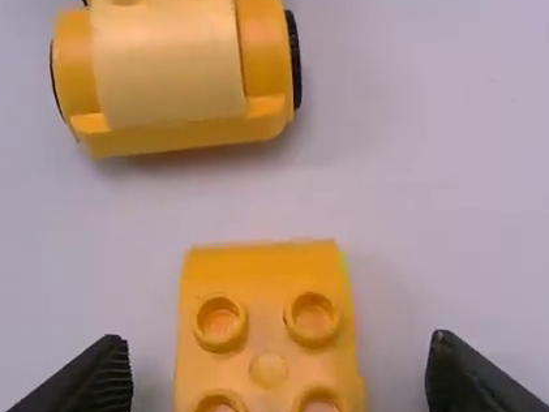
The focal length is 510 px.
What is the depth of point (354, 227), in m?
0.125
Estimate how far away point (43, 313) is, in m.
0.115
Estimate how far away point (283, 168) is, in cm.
13.6
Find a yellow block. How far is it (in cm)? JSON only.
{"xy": [269, 397], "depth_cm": 8.1}
